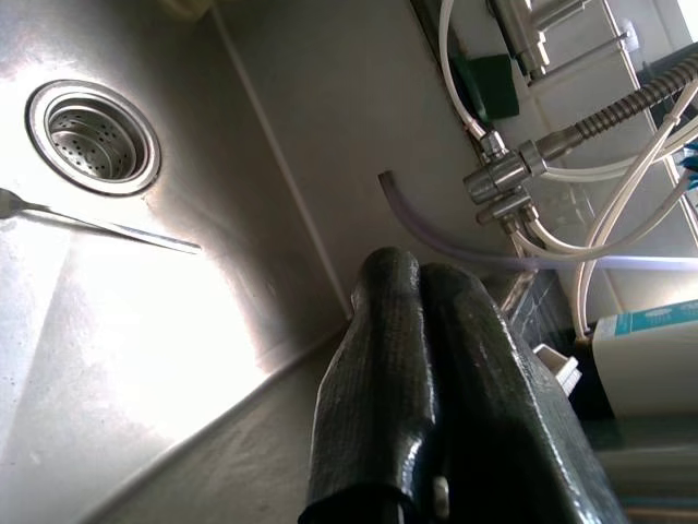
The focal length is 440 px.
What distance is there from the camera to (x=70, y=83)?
36.5cm

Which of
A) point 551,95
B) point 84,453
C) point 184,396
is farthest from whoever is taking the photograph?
point 551,95

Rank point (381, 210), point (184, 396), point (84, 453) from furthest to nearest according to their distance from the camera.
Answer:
point (381, 210), point (184, 396), point (84, 453)

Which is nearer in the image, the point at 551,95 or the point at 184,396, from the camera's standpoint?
the point at 184,396

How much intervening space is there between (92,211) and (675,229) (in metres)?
0.496

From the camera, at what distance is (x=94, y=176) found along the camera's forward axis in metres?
0.375

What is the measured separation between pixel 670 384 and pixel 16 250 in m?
0.462

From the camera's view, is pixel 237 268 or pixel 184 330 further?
pixel 237 268

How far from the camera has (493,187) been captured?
0.962ft

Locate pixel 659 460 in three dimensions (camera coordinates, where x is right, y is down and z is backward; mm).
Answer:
(178, 117, -251)

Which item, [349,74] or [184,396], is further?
[349,74]

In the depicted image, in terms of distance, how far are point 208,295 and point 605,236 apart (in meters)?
0.343

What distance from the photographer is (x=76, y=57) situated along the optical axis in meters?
0.377

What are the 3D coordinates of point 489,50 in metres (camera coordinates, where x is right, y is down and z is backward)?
(0.132, -0.196, -0.416)

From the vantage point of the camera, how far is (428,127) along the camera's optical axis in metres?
0.423

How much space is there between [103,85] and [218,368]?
27.2 cm

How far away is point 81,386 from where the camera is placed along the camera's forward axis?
29.2 cm

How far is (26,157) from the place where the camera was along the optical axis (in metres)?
0.318

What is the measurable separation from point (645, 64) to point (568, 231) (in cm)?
17.7

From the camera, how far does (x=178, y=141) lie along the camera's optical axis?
43.1cm

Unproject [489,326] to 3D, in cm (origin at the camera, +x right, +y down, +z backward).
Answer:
(2.1, 1.1, -6.7)

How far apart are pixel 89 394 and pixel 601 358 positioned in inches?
14.84

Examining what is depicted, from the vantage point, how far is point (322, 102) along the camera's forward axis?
0.475 m
